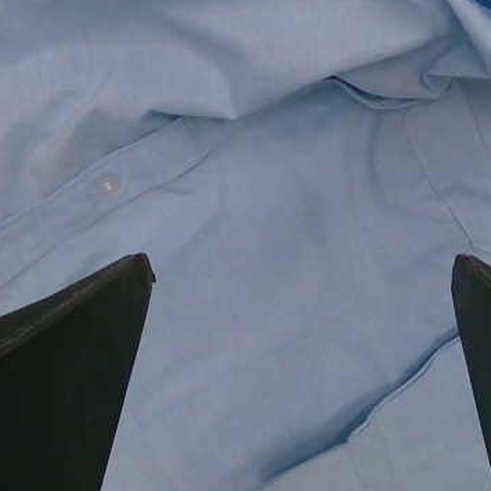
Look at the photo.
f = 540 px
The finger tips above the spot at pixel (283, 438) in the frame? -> yep
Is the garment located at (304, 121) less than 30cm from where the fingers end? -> yep
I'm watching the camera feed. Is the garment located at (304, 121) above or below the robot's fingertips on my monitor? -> above
